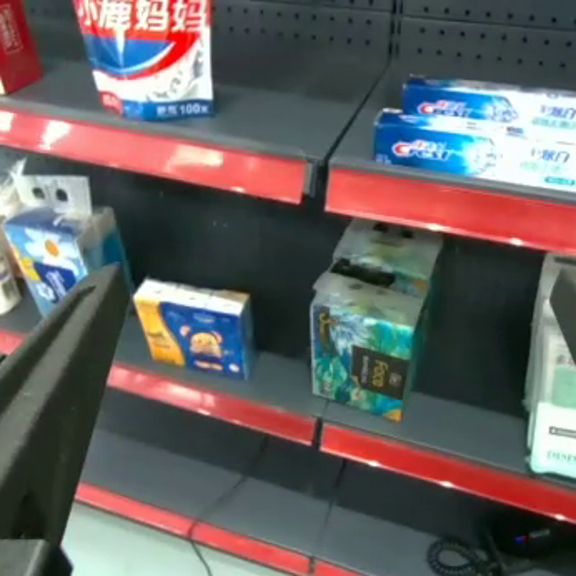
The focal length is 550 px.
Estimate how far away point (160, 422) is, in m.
1.154
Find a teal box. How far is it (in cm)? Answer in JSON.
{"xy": [64, 243], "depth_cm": 75.4}
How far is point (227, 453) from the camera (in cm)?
110.2
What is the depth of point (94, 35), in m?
0.523
